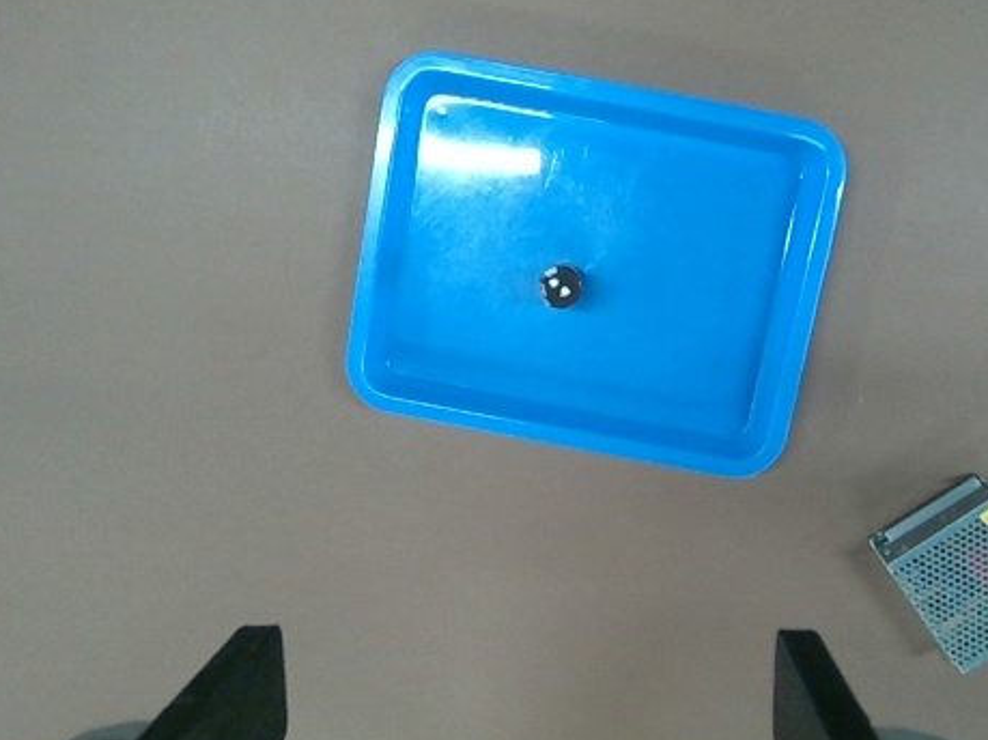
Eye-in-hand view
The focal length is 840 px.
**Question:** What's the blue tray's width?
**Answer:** approx. 333 millimetres

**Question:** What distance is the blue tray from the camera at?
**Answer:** approx. 627 millimetres

